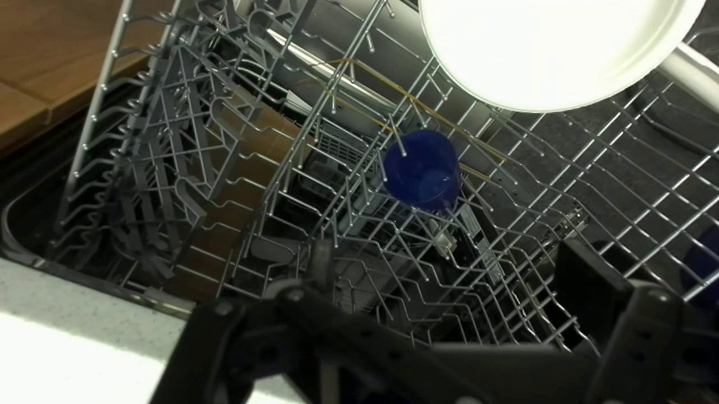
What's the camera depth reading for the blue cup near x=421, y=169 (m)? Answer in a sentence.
The camera is separated from the blue cup near x=421, y=169 by 0.411 metres.
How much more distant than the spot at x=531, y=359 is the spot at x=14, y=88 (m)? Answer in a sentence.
Relative to the camera, the spot at x=14, y=88 is deeper than the spot at x=531, y=359 by 0.234 metres.
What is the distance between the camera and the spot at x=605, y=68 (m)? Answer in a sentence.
The depth of the spot at x=605, y=68 is 0.295 metres.
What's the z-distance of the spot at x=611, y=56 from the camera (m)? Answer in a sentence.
The distance between the lens and the spot at x=611, y=56 is 0.290 metres.
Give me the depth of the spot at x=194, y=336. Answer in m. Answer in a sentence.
The camera's distance to the spot at x=194, y=336 comes out to 0.097 metres.
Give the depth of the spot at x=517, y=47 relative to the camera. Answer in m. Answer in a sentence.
Seen from the camera, the spot at x=517, y=47 lies at a depth of 0.312 metres.
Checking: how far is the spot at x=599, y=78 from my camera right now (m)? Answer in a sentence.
The spot at x=599, y=78 appears at a camera distance of 0.300 metres.
